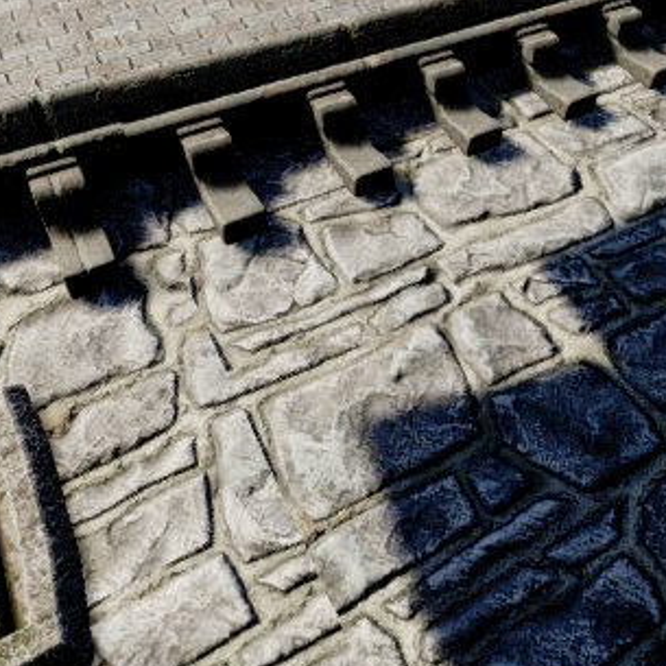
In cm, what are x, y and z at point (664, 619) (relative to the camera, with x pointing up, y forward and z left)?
(-140, 365, -168)

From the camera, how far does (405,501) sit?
3.97m

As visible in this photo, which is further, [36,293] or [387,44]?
[387,44]

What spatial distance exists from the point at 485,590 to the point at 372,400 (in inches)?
45.9

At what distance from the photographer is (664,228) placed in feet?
16.2

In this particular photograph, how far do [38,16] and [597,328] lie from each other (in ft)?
15.7

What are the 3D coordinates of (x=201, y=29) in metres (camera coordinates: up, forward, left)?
(2.42, 5.34, 1.04)

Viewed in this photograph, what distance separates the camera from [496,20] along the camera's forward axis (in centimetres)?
562

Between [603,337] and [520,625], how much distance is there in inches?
71.1

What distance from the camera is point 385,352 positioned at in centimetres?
443

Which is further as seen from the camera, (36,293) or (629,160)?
(629,160)

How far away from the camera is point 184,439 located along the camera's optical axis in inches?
162

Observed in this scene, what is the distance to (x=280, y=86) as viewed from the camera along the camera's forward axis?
509 centimetres

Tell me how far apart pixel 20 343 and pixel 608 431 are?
3.52m

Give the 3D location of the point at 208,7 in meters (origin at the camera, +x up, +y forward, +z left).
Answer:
(2.69, 5.50, 1.03)

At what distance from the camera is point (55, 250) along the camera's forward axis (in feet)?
15.2

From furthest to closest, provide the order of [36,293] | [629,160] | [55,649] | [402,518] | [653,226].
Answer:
1. [629,160]
2. [653,226]
3. [36,293]
4. [402,518]
5. [55,649]

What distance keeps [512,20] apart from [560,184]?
163 cm

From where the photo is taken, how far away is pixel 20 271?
4.71 metres

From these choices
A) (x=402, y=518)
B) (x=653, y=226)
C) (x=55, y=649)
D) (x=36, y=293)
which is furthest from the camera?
(x=653, y=226)

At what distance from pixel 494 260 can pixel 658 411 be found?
1417 millimetres

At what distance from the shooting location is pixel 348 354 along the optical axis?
4.42 metres

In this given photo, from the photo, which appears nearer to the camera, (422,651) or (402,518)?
(422,651)
